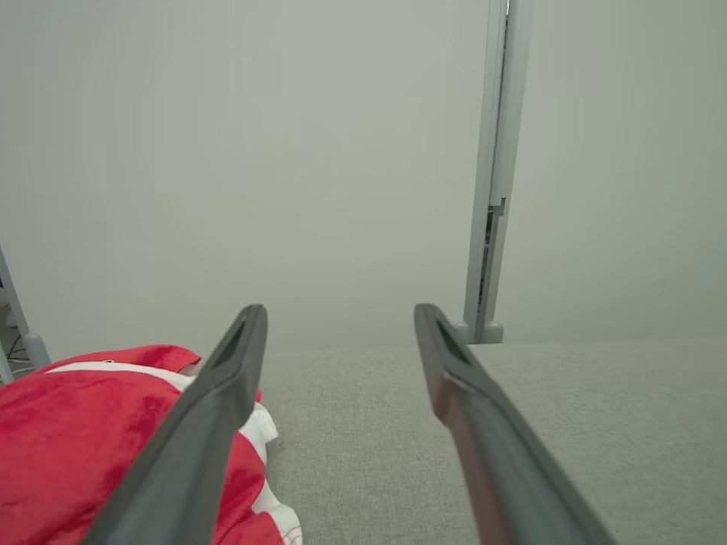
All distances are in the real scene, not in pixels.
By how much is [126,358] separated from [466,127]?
64.4cm

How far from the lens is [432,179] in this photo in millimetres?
710

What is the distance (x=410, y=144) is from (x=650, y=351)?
48.4cm

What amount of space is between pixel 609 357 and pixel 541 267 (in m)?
0.36

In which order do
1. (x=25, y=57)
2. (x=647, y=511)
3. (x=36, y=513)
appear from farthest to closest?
(x=25, y=57)
(x=647, y=511)
(x=36, y=513)

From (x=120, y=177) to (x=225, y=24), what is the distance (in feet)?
1.10

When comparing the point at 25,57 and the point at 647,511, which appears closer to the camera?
the point at 647,511

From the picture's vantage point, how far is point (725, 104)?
26.81 inches

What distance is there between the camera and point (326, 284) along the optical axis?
768 mm

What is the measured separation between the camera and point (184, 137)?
67.0 cm

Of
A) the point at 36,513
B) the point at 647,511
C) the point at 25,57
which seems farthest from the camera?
the point at 25,57

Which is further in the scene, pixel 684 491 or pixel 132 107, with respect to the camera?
pixel 132 107

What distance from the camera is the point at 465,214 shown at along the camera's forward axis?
733mm

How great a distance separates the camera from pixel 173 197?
70.2cm

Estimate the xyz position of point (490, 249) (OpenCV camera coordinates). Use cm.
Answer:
(25.6, -4.6, 76.3)

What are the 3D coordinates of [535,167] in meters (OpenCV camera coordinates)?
(0.320, -0.196, 0.709)

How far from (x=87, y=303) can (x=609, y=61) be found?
111.5 cm

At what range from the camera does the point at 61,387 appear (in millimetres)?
206

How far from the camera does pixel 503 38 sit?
0.64m

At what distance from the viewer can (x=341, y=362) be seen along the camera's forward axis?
434 millimetres

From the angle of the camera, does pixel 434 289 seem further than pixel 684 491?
Yes

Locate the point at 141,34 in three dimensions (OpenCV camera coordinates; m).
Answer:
(-0.375, -0.405, 0.616)

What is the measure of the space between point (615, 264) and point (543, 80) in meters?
0.39
